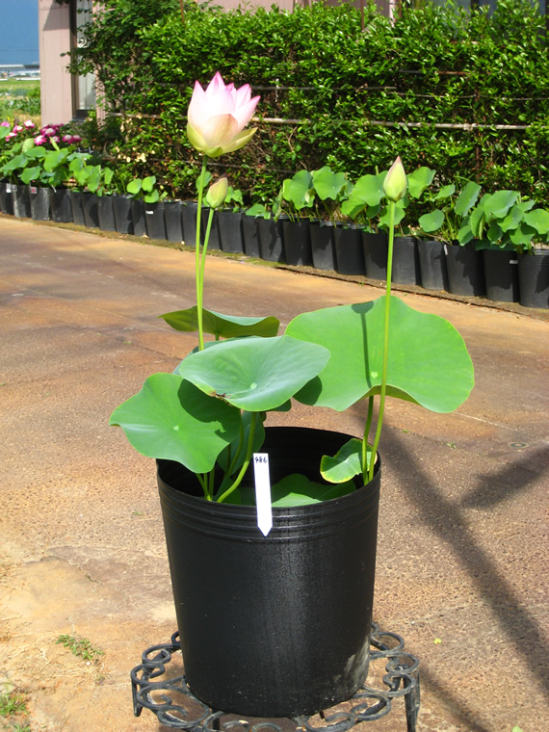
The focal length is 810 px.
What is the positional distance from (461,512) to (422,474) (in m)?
0.39

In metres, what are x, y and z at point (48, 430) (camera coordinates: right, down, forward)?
(-1.16, 0.33, 4.16)

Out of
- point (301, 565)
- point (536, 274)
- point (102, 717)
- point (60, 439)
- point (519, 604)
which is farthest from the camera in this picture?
point (536, 274)

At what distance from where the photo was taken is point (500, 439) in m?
4.03

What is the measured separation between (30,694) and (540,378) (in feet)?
12.1

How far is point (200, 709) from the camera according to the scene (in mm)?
2230

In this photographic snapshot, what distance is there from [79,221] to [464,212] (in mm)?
6340

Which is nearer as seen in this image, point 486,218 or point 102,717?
point 102,717

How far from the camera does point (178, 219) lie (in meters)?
10.1

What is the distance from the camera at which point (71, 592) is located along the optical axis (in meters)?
2.71

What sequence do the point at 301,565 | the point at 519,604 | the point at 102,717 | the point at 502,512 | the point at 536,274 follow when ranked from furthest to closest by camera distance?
the point at 536,274 → the point at 502,512 → the point at 519,604 → the point at 102,717 → the point at 301,565

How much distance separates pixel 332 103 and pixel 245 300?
296 centimetres

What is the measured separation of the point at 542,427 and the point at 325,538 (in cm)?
283

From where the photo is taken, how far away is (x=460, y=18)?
756 centimetres

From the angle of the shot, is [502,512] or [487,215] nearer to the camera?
[502,512]

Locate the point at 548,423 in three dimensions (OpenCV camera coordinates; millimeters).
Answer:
(1430, 299, 4230)

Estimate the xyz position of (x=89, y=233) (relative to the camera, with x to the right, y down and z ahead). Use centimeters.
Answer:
(-250, -178, 1092)

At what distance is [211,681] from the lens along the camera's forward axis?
1.78 meters

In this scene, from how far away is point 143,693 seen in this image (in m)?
1.90

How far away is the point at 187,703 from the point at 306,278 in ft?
20.0

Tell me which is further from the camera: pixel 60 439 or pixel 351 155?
pixel 351 155

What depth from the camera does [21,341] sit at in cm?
577

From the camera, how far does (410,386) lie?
5.90ft
